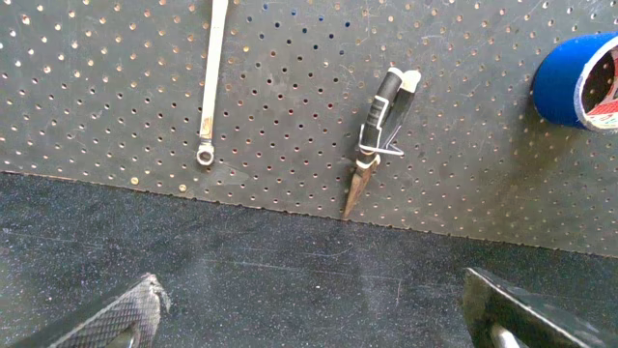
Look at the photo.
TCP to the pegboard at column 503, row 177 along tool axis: 26.5 centimetres
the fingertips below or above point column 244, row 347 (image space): above
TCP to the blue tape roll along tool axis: 24.9 centimetres
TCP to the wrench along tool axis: 24.7 centimetres
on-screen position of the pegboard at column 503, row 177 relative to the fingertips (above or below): above
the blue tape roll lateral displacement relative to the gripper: right: 23.0 centimetres
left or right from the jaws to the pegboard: right
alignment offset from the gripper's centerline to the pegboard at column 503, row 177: right: 21.7 centimetres, down: 9.0 centimetres
